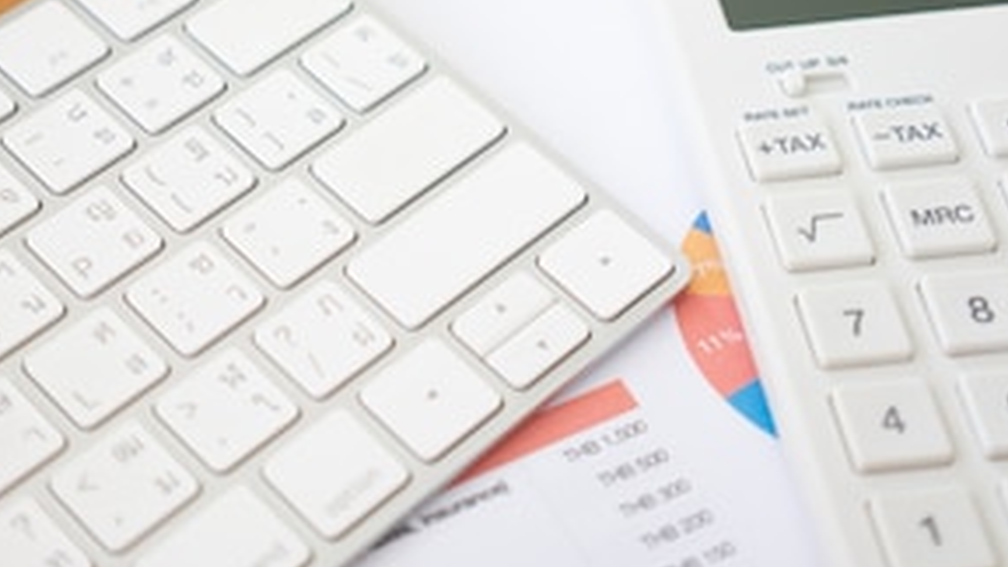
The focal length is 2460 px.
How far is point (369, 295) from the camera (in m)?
0.430
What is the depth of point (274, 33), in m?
0.465
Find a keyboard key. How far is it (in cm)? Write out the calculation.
Position in the image: (467, 232)
Edge pixels: (372, 299), (558, 169)
Span in pixels = sqrt((558 - 372)**2 + (299 - 169)**2) = 227 px
Actual span ~ 4.0 cm
Distance from the camera = focal length * actual span / span in pixels = 2460 * 4.0 / 227 = 43.3 cm
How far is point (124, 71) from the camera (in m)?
0.459
